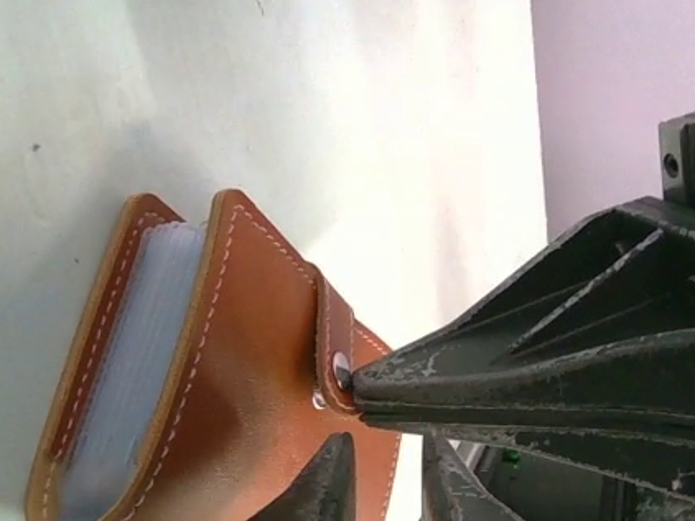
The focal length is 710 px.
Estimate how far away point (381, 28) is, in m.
0.268
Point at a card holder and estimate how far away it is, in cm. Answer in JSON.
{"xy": [223, 342], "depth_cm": 13.5}
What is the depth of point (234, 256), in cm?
13.7
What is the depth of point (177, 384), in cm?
12.4
